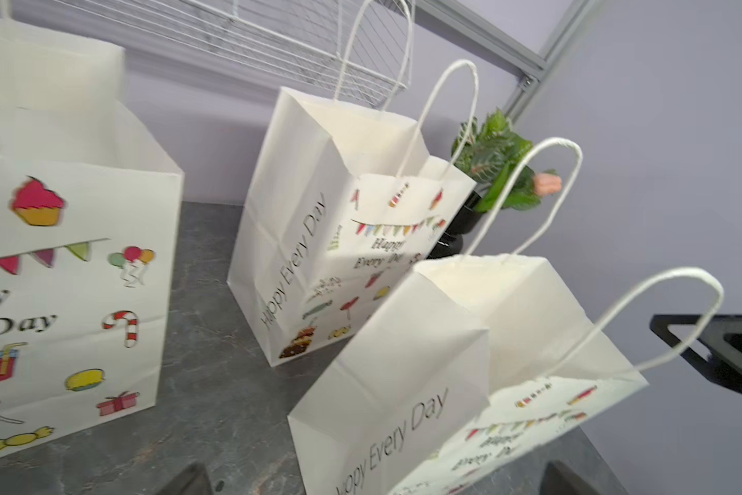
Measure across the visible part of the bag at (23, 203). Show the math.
Physical size ≈ 29.9 cm
Opposite edges: (23, 24), (23, 447)
Size in the image = 447 − 24 = 423 px
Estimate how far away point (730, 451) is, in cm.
54.3
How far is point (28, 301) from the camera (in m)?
0.205
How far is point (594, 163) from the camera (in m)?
0.668
